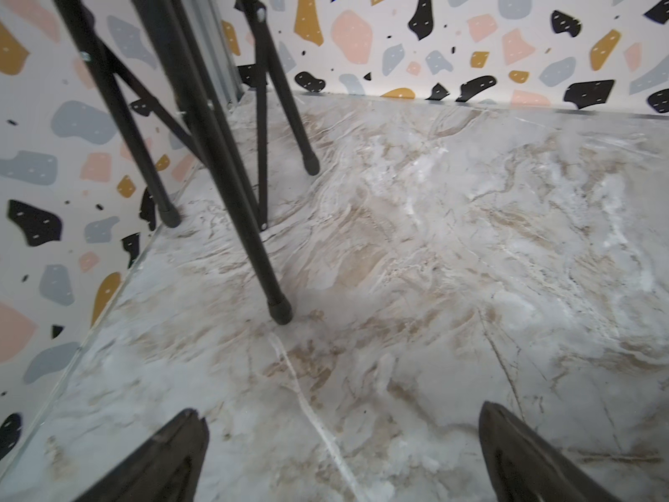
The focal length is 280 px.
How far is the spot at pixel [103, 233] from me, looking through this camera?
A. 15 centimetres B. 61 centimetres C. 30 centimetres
C
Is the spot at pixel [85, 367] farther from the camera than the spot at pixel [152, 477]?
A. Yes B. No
A
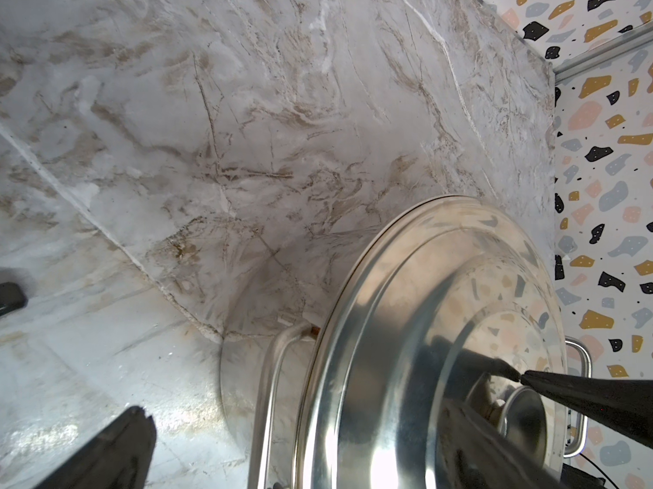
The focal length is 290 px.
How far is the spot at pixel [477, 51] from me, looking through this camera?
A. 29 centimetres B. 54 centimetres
B
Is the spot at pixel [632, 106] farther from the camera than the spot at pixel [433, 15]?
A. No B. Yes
B
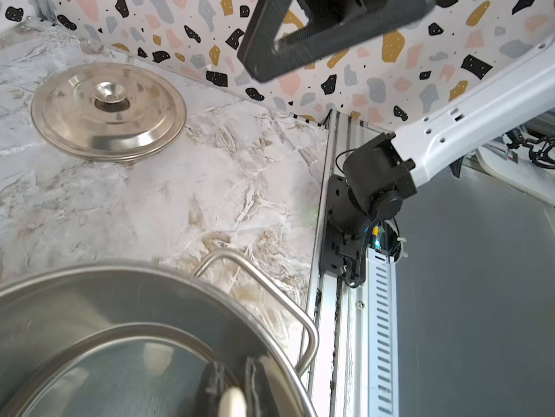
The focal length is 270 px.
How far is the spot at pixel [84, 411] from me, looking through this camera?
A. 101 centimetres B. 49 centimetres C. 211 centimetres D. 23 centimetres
D
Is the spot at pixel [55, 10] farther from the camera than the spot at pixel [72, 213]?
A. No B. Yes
B
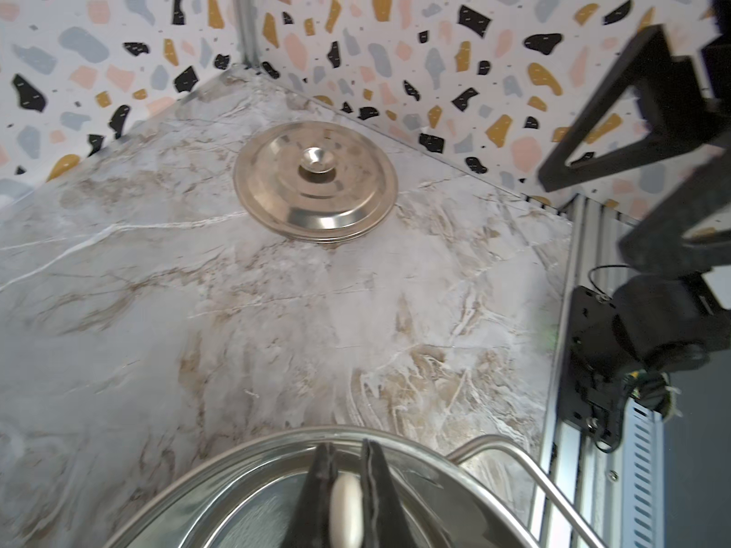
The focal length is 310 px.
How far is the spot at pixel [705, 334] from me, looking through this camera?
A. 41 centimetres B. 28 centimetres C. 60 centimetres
B
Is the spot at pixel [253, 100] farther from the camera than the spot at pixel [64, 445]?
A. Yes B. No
A
